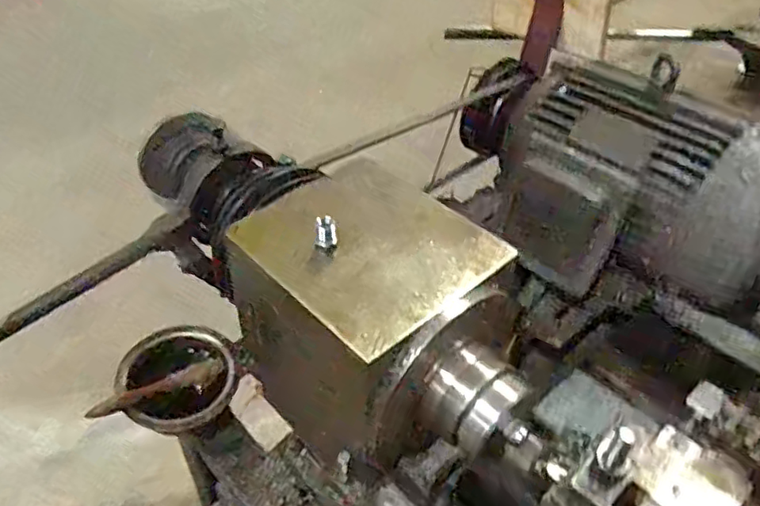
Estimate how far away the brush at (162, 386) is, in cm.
68.2
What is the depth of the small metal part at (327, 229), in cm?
45.8
